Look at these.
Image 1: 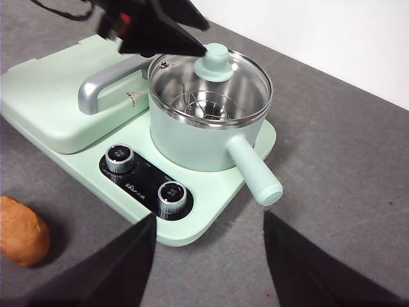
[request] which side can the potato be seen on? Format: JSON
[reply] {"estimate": "left"}
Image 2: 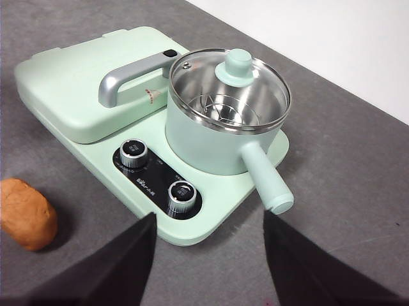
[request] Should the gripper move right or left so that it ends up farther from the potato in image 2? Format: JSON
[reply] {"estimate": "right"}
